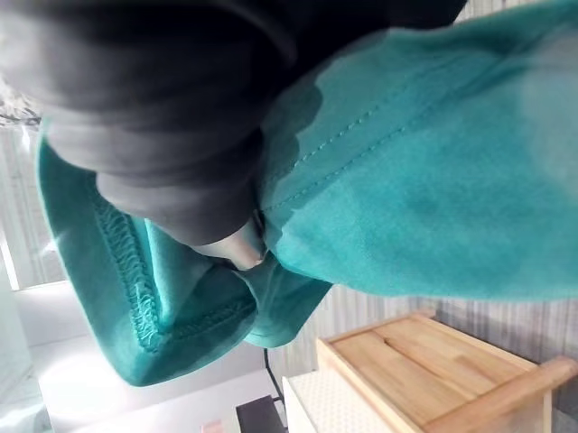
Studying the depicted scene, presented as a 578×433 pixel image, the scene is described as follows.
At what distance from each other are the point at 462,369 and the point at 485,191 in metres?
0.800

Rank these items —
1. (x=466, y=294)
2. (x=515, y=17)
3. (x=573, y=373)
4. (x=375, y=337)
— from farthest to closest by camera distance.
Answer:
(x=375, y=337), (x=573, y=373), (x=466, y=294), (x=515, y=17)

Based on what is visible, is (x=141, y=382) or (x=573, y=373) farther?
(x=573, y=373)

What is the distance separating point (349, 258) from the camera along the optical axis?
77mm

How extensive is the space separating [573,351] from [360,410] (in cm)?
44.6

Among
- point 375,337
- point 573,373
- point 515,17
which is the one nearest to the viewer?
point 515,17

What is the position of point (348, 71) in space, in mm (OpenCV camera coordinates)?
(15, -34, 60)

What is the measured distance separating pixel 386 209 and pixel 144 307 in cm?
7.5

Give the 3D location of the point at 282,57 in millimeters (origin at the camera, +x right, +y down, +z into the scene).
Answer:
(0, -33, 54)

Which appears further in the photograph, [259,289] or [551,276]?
[259,289]

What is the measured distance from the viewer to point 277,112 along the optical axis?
6.5 cm

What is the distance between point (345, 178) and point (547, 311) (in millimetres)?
779

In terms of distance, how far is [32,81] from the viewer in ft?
0.143

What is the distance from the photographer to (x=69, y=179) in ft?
0.244

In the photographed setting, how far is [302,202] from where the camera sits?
2.94 inches

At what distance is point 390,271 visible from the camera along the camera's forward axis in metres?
0.075

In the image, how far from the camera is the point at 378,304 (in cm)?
107.6

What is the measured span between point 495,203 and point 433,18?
52mm

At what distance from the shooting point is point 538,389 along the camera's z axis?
579 mm

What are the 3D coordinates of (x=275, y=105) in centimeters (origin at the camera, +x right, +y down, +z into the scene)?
(-0.1, -2.9, 6.4)

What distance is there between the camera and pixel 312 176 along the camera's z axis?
7.1 centimetres
